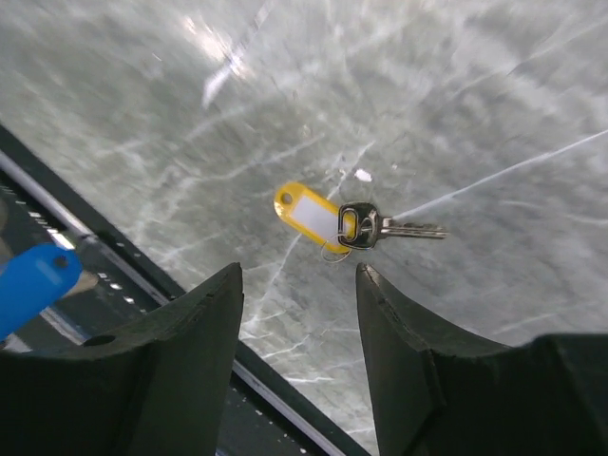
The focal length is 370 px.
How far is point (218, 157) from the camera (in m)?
0.200
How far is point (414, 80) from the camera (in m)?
0.162
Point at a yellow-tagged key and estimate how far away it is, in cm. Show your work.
Pixel: (300, 208)
Endpoints: (304, 234), (326, 199)
Size in the image = sqrt((326 - 304)^2 + (234 - 199)^2) = 41 px
True size: about 2.3 cm
Distance from the camera = focal length * true size / size in the image = 370 * 2.3 / 41 = 20.8 cm
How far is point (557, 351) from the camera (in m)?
0.033
